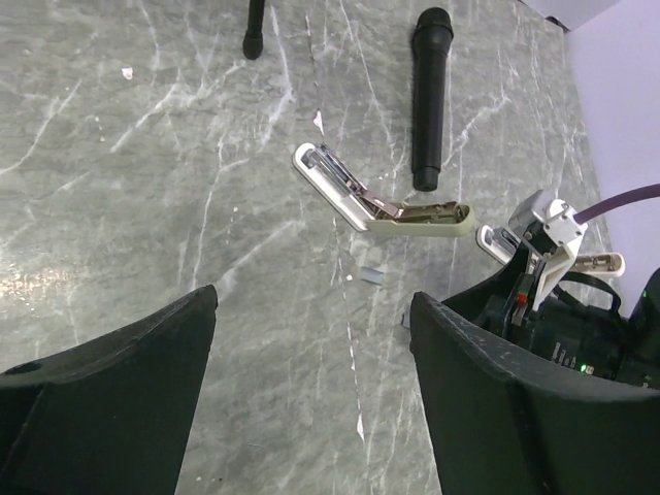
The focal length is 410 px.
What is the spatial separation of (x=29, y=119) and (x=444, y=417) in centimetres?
32.2

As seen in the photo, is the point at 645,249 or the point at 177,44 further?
the point at 645,249

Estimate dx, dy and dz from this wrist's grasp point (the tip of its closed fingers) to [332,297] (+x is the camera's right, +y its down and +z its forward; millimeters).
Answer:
(10, 27, 233)

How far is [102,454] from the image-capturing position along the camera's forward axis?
0.08m

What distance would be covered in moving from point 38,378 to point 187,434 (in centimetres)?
6.4

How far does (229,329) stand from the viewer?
1.065ft

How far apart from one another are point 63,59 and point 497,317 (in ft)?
1.20

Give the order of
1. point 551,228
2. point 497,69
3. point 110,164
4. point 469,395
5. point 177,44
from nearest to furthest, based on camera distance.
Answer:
point 469,395 < point 551,228 < point 110,164 < point 177,44 < point 497,69

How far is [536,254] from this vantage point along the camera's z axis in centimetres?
28.3

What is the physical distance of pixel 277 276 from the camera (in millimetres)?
356

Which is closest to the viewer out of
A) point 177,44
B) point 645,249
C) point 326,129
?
point 177,44

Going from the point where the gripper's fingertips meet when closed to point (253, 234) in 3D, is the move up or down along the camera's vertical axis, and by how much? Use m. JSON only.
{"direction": "up", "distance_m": 0.031}

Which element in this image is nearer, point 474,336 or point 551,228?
point 474,336

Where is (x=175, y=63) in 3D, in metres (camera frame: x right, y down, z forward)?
(-0.130, -0.159, 0.341)

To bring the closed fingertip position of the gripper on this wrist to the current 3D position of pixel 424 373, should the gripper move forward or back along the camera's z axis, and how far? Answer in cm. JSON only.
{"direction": "back", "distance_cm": 2.3}

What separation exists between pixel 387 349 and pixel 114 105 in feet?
1.06

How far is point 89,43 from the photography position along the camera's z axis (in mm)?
306

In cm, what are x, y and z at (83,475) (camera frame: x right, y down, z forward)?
(-4.5, 4.1, 7.3)

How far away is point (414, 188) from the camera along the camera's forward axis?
1.537 feet

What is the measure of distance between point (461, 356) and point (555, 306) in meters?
0.25

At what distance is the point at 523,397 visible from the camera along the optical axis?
6.3cm

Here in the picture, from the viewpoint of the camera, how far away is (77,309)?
0.27m

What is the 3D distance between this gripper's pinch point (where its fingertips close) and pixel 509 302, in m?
0.19

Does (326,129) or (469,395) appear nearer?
(469,395)

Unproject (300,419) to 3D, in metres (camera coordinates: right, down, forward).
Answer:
(-0.024, 0.144, 0.343)

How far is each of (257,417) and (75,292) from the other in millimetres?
164

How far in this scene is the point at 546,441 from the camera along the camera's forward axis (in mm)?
58
